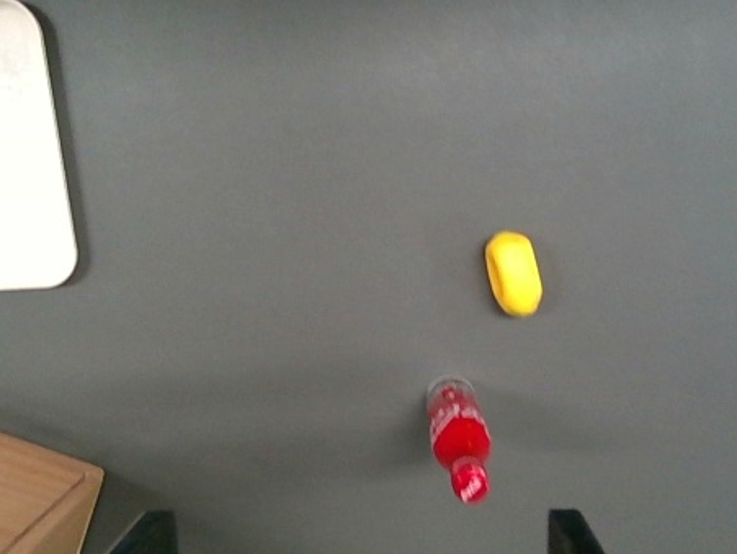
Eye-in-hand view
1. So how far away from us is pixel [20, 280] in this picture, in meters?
0.639 m
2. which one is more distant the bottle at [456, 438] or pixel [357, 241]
pixel [357, 241]
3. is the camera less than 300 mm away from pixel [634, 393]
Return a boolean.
false
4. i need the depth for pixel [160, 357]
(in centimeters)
65.1 cm
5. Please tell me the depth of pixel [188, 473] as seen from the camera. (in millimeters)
673 mm
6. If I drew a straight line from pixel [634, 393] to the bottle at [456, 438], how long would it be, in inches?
9.6 in
